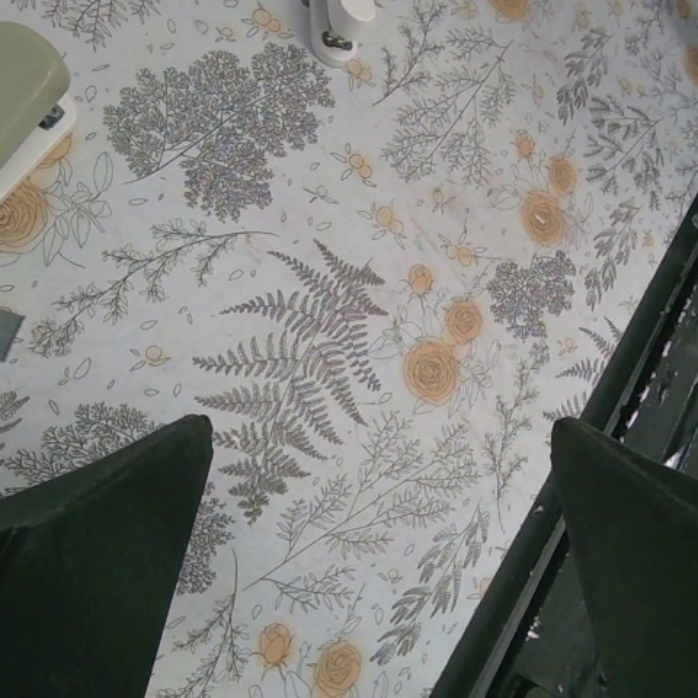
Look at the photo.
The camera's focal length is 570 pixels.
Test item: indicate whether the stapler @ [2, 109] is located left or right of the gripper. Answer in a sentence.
To center on the stapler @ [2, 109], the arm must translate left.

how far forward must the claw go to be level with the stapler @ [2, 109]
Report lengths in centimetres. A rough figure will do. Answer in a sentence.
The approach depth from the fingertips to the stapler @ [2, 109] is about 13 cm.

